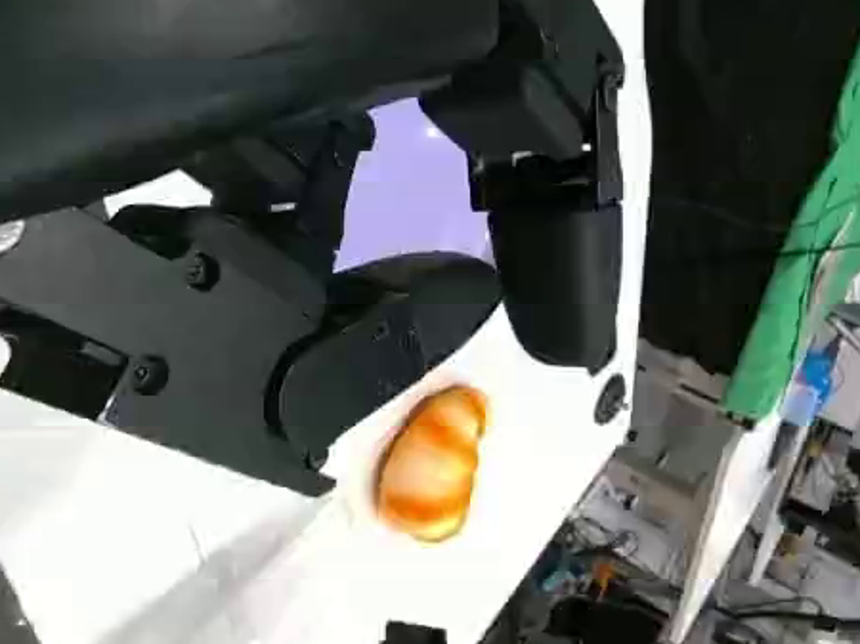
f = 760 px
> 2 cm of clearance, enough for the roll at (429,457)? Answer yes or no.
No
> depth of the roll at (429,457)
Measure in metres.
The range from the camera to the roll at (429,457) is 0.456 m.
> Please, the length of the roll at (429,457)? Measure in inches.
The overall length of the roll at (429,457) works out to 3.6 in.
